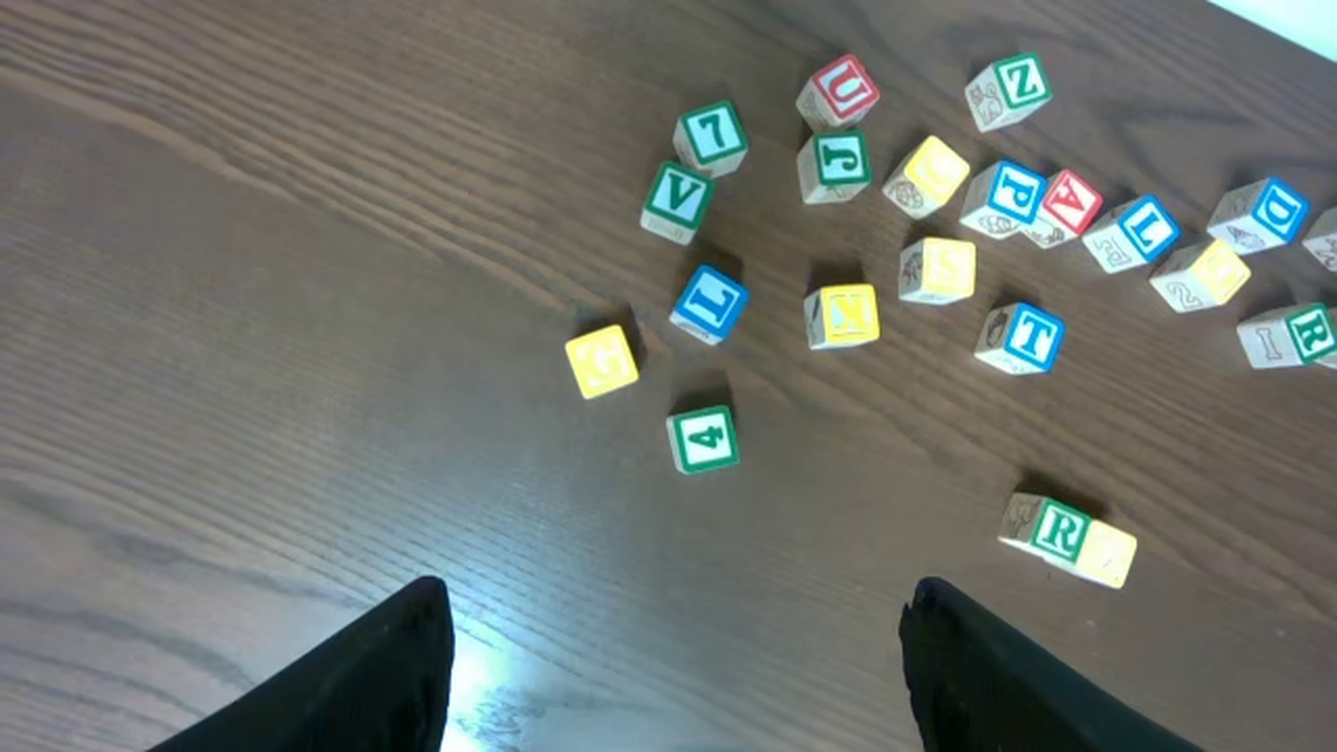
How much jaw opening does the yellow cube @ (596,351) require? Don't use digits.
=> Three centimetres.
What gripper opening do I need for the blue cube @ (713,301)? Don't use digits.
=> Three centimetres.
How far is the yellow cube @ (596,351) from me, looking through this camera? Don't use digits.
=> Thirty-five centimetres.
